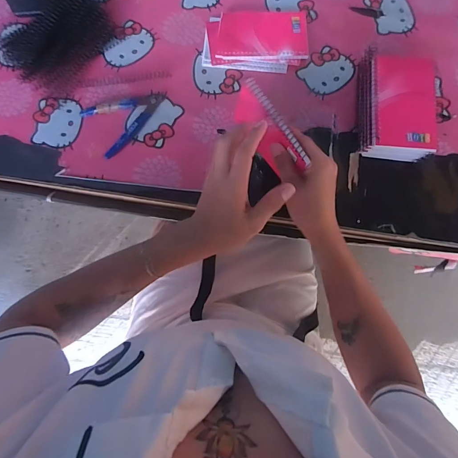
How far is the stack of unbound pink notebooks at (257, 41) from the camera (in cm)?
53.2
